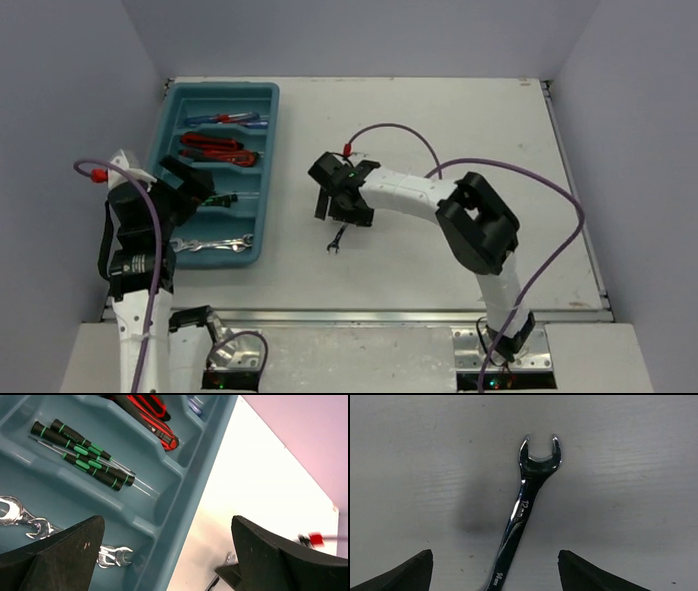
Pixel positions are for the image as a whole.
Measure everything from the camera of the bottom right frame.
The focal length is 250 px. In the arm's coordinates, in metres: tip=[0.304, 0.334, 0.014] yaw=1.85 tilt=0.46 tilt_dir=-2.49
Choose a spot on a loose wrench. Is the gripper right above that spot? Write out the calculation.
Loose wrench: at (515, 527)
Going straight down, the gripper lands at: (501, 540)
Offset right in the picture: about 0.009 m
Offset up in the picture: about 0.011 m
Picture right, in the arm's axes = (cos(yaw), sin(yaw)) = (cos(1.85), sin(1.85)) = (-0.276, 0.961)
Picture up, in the arm's axes = (-sin(yaw), cos(yaw)) = (-0.961, -0.276)
Move = offset right * picture right + offset up * picture up = 0.009 * (-0.276, 0.961) + 0.011 * (-0.961, -0.276) = (-0.013, 0.006) m
New position = tip + move = (0.304, 0.334) + (-0.013, 0.006) = (0.291, 0.340) m
Distance to move = sqrt((-0.013)^2 + 0.006^2) = 0.014 m
Lined up (within 0.02 m)? 0.014 < 0.02, so yes
